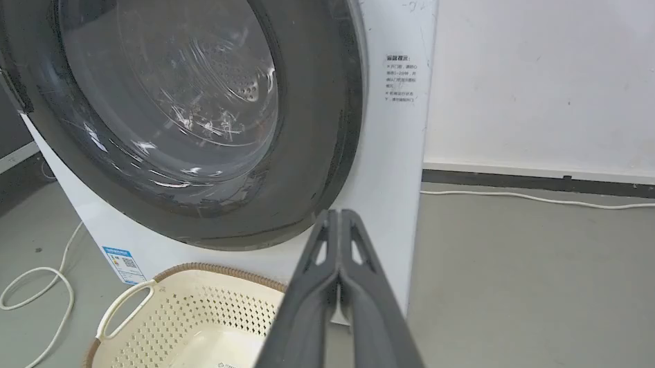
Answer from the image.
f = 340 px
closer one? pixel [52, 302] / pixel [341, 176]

Pixel [341, 176]

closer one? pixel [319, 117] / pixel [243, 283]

Pixel [319, 117]

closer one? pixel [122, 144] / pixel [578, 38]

Pixel [122, 144]

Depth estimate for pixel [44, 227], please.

98.3 cm

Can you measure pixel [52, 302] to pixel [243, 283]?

51.6 cm

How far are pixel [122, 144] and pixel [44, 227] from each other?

75.4 cm

